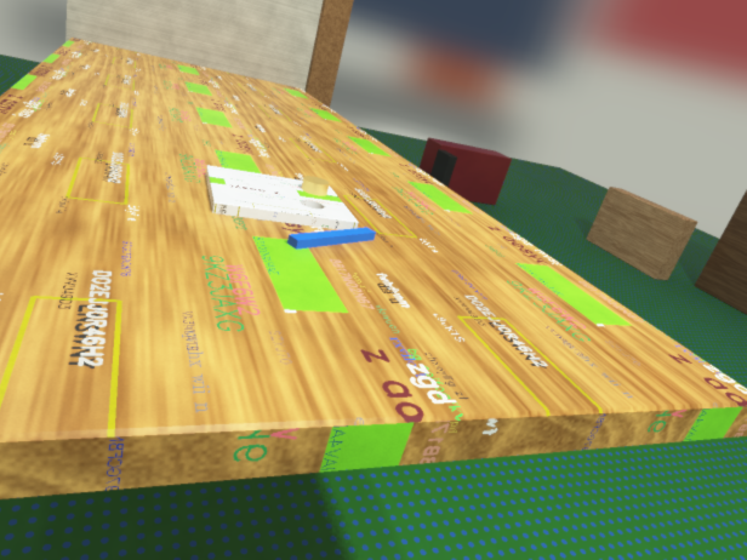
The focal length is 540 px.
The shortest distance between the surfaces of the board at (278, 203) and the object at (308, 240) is 0.007 m.
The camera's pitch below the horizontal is 23 deg.
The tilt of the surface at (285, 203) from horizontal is 0 deg.
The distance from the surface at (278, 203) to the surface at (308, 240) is 0.070 m.
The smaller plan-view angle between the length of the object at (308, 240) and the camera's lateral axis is 47 deg.
